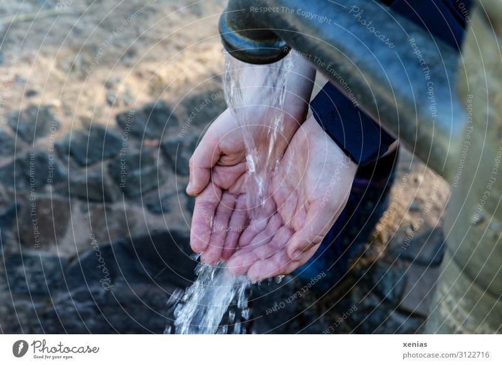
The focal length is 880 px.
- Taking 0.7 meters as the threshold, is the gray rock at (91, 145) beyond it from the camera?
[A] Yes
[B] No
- [A]
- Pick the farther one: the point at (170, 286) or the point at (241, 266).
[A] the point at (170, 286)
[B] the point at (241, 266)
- [A]
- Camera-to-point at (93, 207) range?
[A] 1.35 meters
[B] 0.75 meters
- [A]
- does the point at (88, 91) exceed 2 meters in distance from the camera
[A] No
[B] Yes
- [A]
